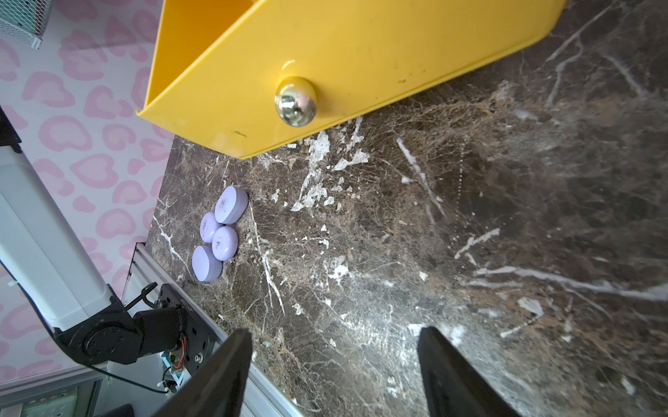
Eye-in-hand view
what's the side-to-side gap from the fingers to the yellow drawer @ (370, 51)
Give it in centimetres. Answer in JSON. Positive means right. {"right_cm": 1.6}
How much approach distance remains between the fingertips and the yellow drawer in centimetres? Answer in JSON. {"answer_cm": 6.0}
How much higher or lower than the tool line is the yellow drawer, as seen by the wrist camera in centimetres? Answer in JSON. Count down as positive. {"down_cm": -10.0}
